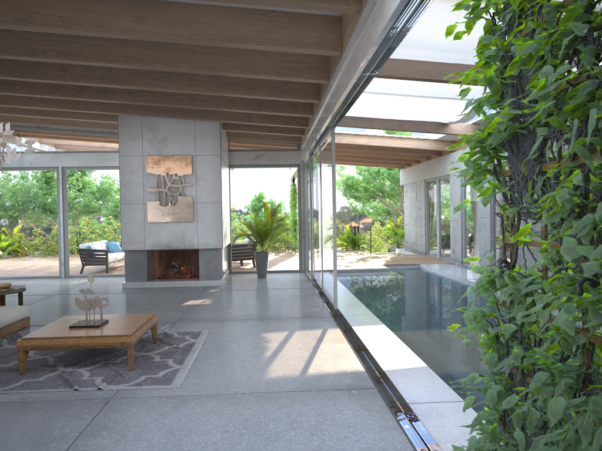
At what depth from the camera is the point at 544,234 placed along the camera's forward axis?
59.8 inches

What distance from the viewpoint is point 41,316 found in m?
7.67

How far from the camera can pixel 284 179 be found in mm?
12906

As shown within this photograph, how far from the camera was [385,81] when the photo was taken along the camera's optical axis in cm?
814

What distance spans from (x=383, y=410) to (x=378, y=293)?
5.98 m

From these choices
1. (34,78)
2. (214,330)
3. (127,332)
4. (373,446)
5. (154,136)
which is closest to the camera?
(373,446)

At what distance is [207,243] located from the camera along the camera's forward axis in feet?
35.1

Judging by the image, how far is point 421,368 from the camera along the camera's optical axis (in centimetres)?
483

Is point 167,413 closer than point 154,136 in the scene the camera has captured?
Yes

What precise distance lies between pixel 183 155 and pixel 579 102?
390 inches

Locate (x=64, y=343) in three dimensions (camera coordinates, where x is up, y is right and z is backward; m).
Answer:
(-1.09, -2.17, -4.80)

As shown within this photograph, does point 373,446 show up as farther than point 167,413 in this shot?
No

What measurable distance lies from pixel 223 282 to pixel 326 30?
686 cm

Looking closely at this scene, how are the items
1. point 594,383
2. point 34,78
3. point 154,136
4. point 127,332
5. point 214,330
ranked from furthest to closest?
point 154,136, point 34,78, point 214,330, point 127,332, point 594,383

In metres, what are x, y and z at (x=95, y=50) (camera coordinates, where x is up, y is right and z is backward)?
(2.16, -2.54, -6.45)

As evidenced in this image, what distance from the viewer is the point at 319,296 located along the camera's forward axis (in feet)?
30.2

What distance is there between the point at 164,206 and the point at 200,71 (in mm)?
4556

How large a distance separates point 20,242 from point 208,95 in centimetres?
688

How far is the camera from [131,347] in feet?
15.9

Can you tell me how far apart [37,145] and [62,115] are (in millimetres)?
2123

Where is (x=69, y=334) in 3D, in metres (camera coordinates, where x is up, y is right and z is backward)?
(-1.03, -2.19, -4.92)

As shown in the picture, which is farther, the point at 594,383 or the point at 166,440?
the point at 166,440

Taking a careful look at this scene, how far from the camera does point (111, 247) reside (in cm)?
1268
